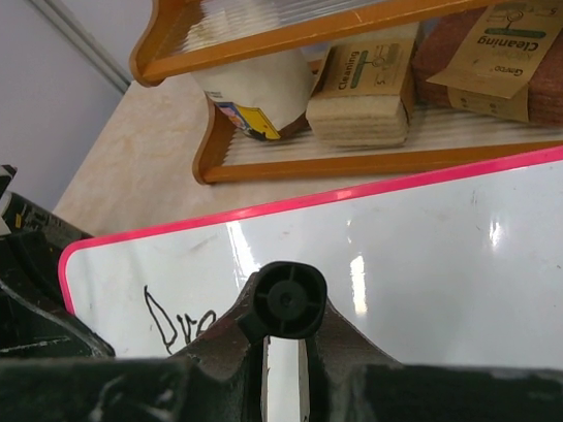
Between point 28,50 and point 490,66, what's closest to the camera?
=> Point 490,66
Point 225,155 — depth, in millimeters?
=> 556 mm
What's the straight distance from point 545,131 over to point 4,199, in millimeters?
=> 562 mm
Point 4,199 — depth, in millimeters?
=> 459 mm
